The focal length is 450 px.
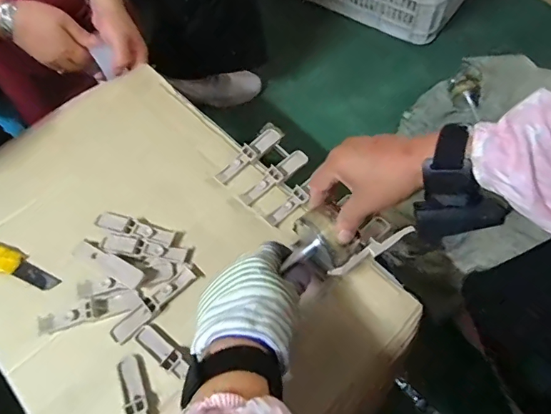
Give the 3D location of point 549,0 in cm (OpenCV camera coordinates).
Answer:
(70.5, -53.2, 112.7)

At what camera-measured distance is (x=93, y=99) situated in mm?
608

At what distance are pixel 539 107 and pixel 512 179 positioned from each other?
0.050 meters

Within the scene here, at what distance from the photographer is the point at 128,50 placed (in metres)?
0.643

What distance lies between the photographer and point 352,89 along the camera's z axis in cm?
98.8

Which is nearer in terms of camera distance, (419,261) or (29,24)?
(29,24)

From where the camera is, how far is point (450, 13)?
3.307 ft

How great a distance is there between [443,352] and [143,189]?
0.513 m

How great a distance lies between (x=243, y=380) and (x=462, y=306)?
50.4 centimetres

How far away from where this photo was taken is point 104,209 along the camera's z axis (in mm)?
529

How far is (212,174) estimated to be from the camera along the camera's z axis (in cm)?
55.3

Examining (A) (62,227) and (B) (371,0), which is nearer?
(A) (62,227)

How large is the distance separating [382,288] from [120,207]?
31.3 centimetres

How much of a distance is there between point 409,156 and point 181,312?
0.907 feet

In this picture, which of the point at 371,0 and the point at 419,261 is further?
the point at 371,0

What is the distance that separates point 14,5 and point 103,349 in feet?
1.520

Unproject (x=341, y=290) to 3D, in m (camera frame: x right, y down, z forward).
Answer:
(0.068, 0.086, 0.473)

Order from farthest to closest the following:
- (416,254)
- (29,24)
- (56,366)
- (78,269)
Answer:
(416,254) → (29,24) → (78,269) → (56,366)

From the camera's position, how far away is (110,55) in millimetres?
651

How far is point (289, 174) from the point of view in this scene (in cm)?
53.9

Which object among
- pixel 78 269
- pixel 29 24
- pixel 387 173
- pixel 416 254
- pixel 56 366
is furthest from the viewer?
pixel 416 254

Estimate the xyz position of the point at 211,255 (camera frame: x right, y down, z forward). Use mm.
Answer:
(-71, 53, 499)

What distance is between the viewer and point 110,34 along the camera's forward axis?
0.625 meters
